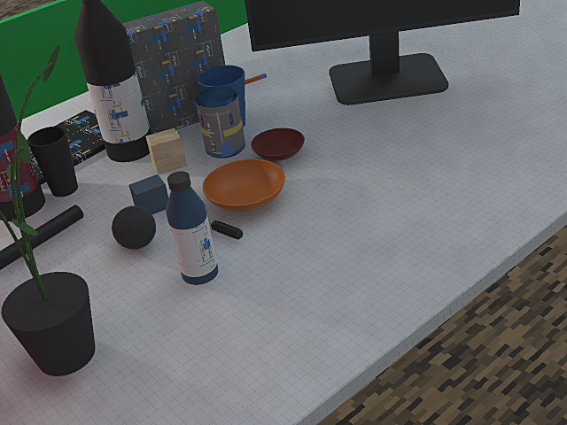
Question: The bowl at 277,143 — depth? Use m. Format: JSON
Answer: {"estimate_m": 1.38}

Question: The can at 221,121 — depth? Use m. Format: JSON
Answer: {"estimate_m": 1.32}

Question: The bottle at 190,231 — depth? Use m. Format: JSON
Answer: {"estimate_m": 1.03}

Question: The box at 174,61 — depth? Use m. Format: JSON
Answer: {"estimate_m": 1.40}

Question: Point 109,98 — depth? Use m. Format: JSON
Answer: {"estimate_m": 1.32}

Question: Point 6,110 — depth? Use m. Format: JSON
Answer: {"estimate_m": 1.19}

